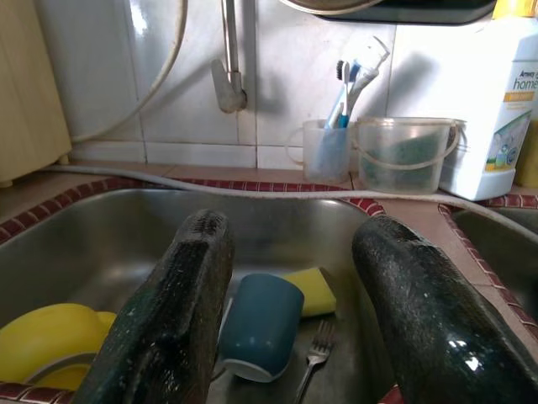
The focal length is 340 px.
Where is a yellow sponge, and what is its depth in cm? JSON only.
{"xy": [310, 289], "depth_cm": 45.6}
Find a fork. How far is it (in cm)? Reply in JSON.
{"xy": [315, 358], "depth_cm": 38.6}
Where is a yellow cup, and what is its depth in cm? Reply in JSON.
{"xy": [47, 341], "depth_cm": 29.9}
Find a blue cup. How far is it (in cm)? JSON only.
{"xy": [258, 327], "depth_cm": 34.8}
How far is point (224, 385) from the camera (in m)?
0.36
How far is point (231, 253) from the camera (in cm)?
9.8
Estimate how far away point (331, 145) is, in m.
0.45
